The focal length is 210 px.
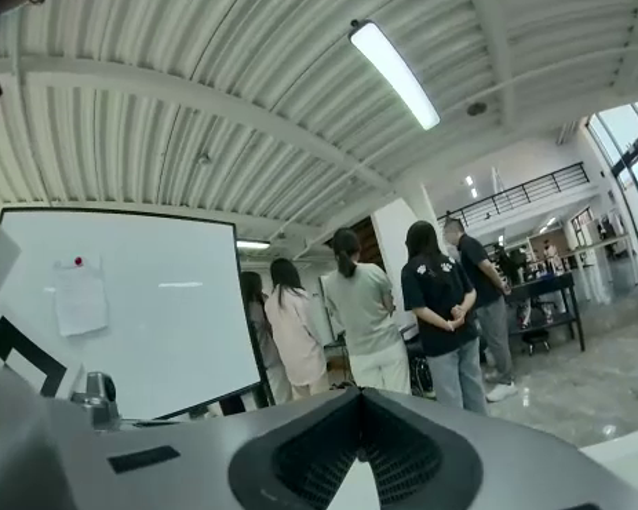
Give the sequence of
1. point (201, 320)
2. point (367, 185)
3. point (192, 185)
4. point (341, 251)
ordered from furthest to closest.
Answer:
point (367, 185)
point (192, 185)
point (341, 251)
point (201, 320)

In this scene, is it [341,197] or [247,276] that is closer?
[247,276]

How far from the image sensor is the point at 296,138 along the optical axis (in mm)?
1940

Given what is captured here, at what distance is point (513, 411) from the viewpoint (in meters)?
0.80

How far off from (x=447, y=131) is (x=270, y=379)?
3248mm

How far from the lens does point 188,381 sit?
2.412 ft

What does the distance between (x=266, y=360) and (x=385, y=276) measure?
1.04 meters

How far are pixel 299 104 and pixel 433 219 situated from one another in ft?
7.02

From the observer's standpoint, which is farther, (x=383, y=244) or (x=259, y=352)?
(x=383, y=244)

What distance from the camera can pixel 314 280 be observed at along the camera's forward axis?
4771 millimetres

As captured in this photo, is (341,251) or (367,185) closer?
(341,251)

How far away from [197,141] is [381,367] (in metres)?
2.46

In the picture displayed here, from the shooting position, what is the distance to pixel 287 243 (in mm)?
4188

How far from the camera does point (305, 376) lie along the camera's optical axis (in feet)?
3.93

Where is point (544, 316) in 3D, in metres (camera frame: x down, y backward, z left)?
(0.582, -1.382, -2.429)

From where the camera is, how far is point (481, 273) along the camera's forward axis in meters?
1.29

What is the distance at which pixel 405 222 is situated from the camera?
10.631 feet

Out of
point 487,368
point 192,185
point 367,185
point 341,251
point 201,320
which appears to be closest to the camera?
point 201,320

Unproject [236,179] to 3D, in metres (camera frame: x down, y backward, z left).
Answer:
(-0.931, -2.551, 1.027)

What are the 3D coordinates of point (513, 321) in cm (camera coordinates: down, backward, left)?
(73.3, -172.4, -229.1)

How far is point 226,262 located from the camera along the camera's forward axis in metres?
1.10

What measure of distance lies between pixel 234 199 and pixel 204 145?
99.2 cm

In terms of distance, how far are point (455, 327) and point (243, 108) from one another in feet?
7.13
